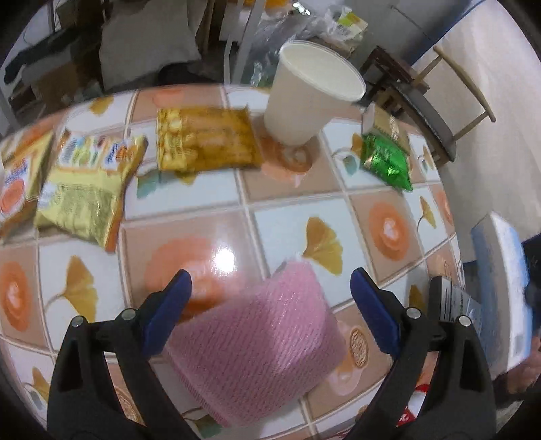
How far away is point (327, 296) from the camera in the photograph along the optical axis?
0.151 meters

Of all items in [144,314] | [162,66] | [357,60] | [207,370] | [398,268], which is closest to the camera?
[144,314]

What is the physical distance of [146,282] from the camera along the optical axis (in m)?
0.116

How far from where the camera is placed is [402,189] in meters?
0.232

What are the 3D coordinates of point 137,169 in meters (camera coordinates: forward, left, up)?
(0.140, 0.109, 0.037)

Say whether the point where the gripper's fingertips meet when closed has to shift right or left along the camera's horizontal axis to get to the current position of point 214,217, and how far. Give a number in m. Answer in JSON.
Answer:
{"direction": "left", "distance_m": 0.041}

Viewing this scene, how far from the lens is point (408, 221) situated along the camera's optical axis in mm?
215

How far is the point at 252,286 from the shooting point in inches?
5.43

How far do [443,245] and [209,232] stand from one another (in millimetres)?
315

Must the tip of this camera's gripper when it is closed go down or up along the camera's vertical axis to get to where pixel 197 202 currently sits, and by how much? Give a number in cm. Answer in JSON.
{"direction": "up", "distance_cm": 4.4}

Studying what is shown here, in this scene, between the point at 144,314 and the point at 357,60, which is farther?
the point at 357,60

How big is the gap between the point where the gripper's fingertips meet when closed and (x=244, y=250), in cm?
2.6

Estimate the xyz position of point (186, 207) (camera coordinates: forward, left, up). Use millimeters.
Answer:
(143, 62, 5)

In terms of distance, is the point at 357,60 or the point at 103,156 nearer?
the point at 103,156

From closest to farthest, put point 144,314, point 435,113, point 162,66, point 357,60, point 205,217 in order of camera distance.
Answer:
point 144,314 < point 205,217 < point 435,113 < point 162,66 < point 357,60

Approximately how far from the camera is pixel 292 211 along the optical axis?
169 millimetres

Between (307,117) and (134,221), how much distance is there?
152mm

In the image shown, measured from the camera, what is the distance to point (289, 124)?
16.3 cm

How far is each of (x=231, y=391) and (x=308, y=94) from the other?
199mm

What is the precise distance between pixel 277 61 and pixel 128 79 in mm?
750

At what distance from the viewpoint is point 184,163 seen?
143mm

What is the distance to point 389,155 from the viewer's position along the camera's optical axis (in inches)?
8.35

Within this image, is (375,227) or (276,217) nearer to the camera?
(276,217)

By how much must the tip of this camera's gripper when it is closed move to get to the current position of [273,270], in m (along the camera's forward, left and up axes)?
(0.016, -0.002, -0.005)

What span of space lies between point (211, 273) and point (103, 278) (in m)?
0.082

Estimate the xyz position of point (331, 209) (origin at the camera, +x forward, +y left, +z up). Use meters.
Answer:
(0.182, -0.054, 0.005)

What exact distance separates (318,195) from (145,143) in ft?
0.521
